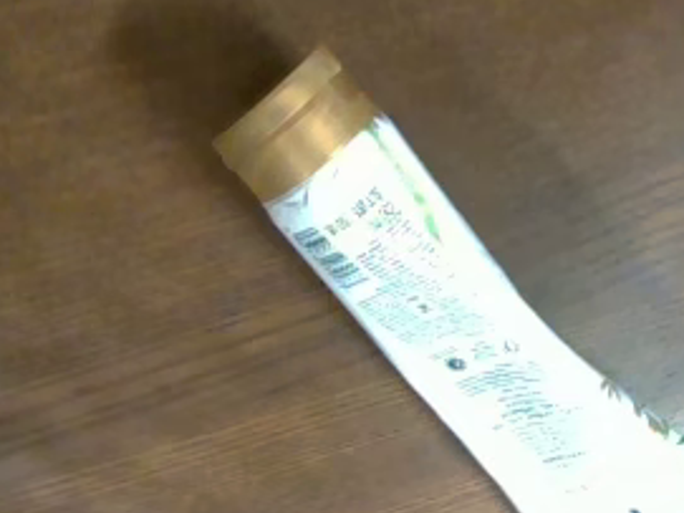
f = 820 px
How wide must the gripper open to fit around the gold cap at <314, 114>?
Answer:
2.5cm
